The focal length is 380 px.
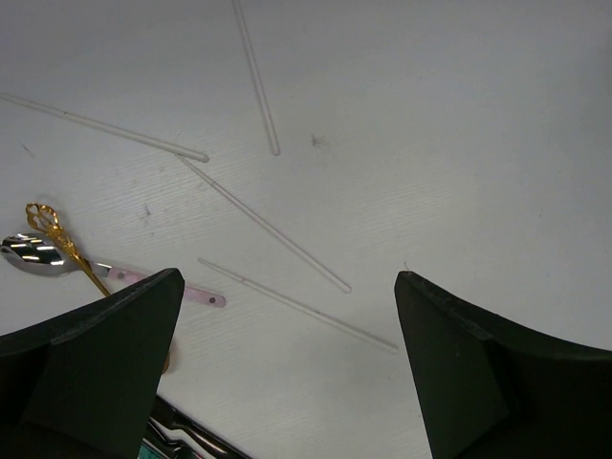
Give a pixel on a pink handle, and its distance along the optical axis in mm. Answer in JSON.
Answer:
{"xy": [204, 296], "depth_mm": 379}

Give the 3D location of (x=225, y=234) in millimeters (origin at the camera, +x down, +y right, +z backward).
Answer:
(-1, -80, -387)

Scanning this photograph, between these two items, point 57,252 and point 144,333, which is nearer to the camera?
point 144,333

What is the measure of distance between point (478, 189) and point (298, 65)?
245 millimetres

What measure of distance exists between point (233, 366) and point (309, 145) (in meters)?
0.24

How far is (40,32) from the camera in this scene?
14.82 inches

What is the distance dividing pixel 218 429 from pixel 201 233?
0.657ft

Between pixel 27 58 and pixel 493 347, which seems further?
pixel 27 58

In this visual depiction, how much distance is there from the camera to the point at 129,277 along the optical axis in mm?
369

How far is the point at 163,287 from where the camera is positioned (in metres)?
0.13

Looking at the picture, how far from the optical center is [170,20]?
1.288 ft

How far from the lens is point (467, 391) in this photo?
0.285 feet

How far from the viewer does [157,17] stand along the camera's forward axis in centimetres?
39.1

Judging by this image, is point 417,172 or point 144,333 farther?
point 417,172

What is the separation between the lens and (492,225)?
42.3cm

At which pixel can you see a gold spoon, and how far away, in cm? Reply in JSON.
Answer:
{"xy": [57, 240], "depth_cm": 35.4}

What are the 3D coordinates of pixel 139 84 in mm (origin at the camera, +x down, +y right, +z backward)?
(-157, -169, -385)

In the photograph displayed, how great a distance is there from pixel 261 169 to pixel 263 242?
7.7cm

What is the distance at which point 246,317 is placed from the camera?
1.266ft
